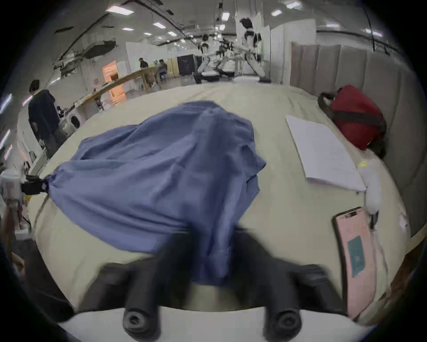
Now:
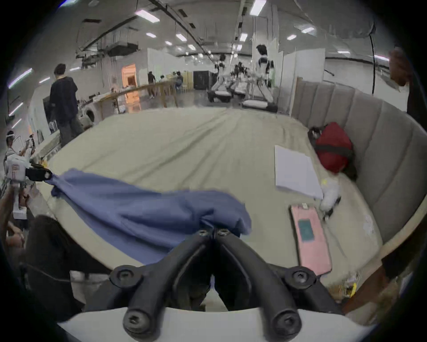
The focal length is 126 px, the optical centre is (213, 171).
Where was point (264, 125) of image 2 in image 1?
[262, 93]
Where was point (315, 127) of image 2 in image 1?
[326, 93]
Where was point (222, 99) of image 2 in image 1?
[210, 80]
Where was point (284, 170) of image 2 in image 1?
[310, 152]
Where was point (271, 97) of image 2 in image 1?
[262, 71]
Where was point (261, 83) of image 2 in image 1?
[250, 57]
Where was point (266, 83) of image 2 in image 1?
[255, 57]
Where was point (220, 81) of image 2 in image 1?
[206, 62]
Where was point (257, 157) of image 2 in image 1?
[264, 134]
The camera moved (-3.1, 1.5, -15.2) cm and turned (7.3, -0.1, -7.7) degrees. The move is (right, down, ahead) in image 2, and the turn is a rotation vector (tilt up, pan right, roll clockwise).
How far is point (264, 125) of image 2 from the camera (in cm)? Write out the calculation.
In image 1: (262, 93)
Lens distortion: too large to triangulate
Estimated depth ≈ 65.0 cm
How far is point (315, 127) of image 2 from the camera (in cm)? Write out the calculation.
In image 1: (326, 93)
Lens distortion: too large to triangulate
Estimated depth ≈ 50.6 cm
